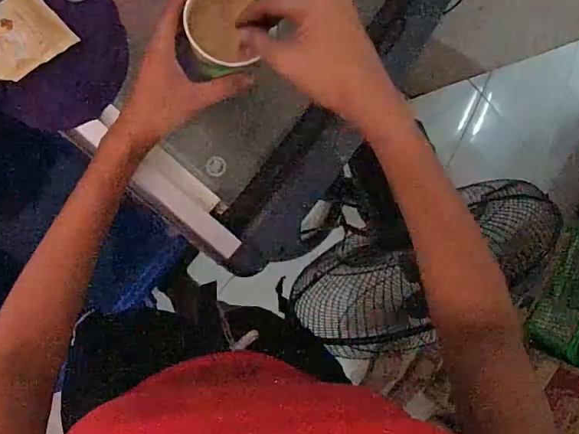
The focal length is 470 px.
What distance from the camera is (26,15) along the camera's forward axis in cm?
37.2

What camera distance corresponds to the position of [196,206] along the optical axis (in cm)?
44.9

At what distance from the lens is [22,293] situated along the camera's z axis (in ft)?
1.049

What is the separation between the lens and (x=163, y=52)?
36.9 cm

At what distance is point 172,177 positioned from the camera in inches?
17.52

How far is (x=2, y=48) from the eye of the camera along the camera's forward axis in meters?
0.357
